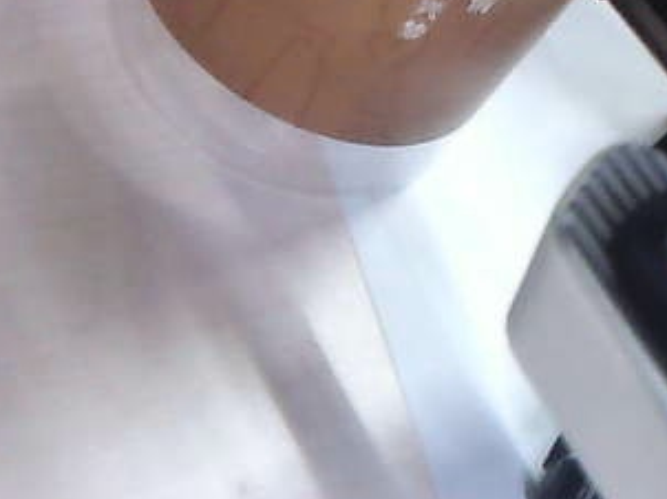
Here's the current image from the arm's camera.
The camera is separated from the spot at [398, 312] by 24.8 cm.
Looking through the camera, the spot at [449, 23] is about 20.2 cm away.
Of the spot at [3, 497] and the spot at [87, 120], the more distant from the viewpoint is the spot at [87, 120].
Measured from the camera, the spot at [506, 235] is 27.7 cm away.
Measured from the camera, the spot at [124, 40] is 24.4 cm away.
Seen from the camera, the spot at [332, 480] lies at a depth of 21.9 cm.
